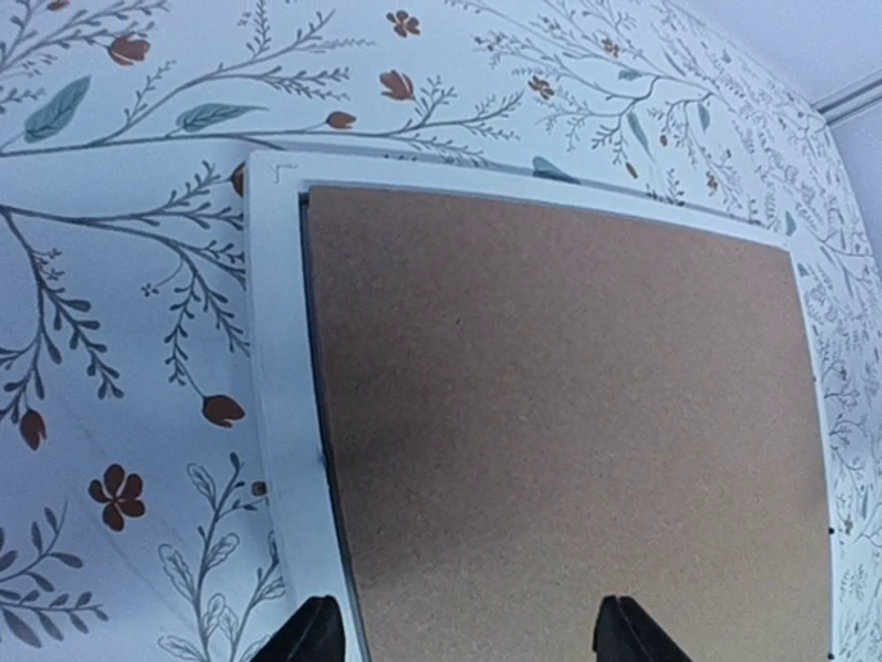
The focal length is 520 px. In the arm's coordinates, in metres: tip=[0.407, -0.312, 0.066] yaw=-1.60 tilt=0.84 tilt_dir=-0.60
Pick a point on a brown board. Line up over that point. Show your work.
Brown board: at (570, 393)
Going straight down, the gripper lands at: (375, 579)
Offset right in the picture ≈ 0.071 m
Offset up in the picture ≈ 0.060 m
Picture right, in the arm's axes = (cos(yaw), sin(yaw)) = (cos(-1.60), sin(-1.60)) = (-0.029, -1.000)
Picture up, in the arm's axes = (-sin(yaw), cos(yaw)) = (1.000, -0.029)
Move = offset right * picture right + offset up * picture up = 0.071 * (-0.029, -1.000) + 0.060 * (1.000, -0.029) = (0.058, -0.073) m
Target = tip + move = (0.407, -0.312) + (0.058, -0.073) = (0.465, -0.385) m
Length of the move = sqrt(0.058^2 + (-0.073)^2) = 0.093 m
Lined up before moving (within 0.02 m)? 0.093 >= 0.02, so no
